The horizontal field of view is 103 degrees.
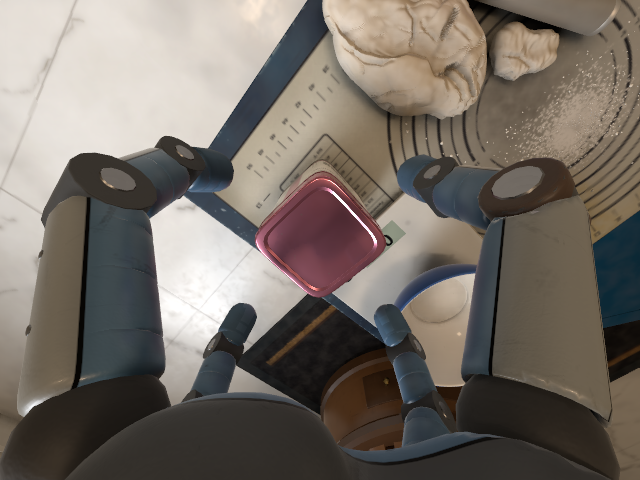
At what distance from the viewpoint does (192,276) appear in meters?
0.819

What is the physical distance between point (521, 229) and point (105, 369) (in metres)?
0.094

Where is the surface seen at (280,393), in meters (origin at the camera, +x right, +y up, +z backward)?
(-0.159, -0.618, -1.033)

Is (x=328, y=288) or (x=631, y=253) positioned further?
(x=631, y=253)

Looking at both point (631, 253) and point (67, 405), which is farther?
point (631, 253)

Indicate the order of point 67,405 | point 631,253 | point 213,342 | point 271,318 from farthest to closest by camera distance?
point 271,318 → point 631,253 → point 213,342 → point 67,405

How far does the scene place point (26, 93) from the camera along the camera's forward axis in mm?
618

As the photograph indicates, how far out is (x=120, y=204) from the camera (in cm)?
7.0

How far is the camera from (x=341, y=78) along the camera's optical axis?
245 millimetres

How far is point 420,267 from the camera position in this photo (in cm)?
30.6

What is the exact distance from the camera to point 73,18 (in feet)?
1.842

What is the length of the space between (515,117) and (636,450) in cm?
191.2

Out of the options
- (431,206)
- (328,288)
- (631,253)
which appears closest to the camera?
(431,206)

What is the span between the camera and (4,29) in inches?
22.40

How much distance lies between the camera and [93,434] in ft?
0.132

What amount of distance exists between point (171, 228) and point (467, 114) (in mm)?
773

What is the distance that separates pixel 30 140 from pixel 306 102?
845mm

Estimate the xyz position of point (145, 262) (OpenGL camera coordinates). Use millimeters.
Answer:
(-44, -6, -65)

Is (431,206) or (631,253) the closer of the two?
(431,206)

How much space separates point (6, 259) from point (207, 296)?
0.615 m

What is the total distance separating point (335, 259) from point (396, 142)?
15.5cm

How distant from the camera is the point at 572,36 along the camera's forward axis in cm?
23.2

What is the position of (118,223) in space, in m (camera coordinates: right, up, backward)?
(-0.051, 0.004, -0.065)
